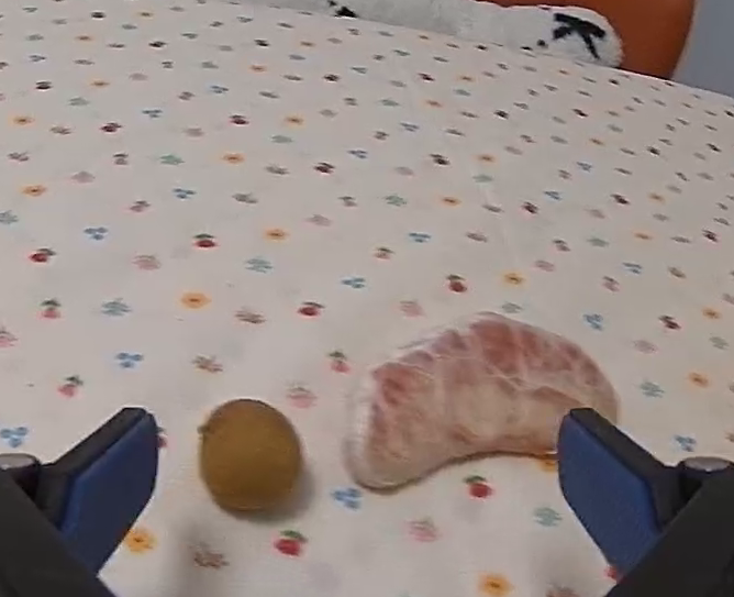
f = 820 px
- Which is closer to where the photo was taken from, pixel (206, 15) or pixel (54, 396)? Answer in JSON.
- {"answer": "pixel (54, 396)"}
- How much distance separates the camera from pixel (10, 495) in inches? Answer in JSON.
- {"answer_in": 3}
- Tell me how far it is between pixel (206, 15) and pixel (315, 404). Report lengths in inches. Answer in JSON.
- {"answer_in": 11}
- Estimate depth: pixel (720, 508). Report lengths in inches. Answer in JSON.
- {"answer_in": 4}
